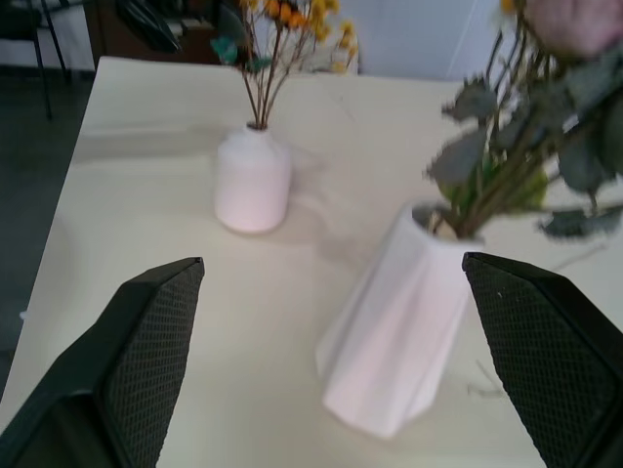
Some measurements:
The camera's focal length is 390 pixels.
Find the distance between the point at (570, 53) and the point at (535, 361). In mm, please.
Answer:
99
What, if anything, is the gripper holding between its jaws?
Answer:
The gripper isn't holding anything.
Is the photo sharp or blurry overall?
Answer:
The photo is somewhat blurry overall.
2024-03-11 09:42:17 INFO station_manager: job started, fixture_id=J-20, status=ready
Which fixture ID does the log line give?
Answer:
J-20
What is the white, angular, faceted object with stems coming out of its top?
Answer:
It is a vase.
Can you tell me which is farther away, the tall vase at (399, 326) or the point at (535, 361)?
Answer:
tall vase at (399, 326)
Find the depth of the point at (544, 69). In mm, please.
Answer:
130
